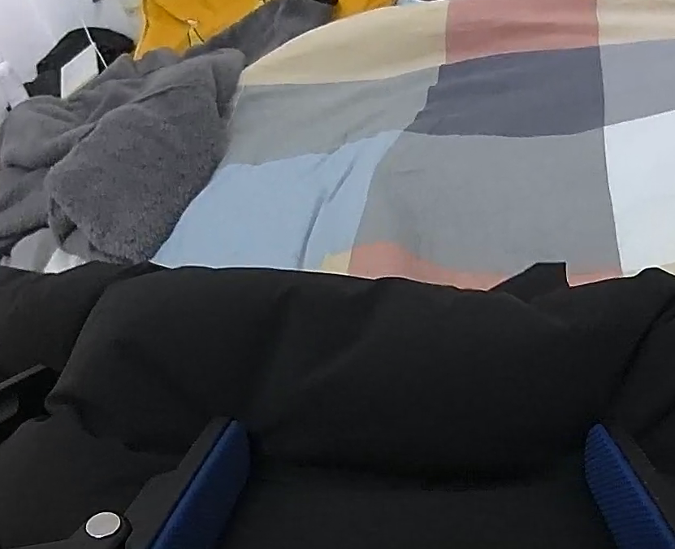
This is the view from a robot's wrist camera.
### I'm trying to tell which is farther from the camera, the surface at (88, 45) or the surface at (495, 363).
the surface at (88, 45)

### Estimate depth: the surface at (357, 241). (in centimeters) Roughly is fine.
33 cm

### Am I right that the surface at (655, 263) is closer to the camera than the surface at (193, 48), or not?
yep

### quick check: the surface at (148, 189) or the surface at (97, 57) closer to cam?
the surface at (148, 189)

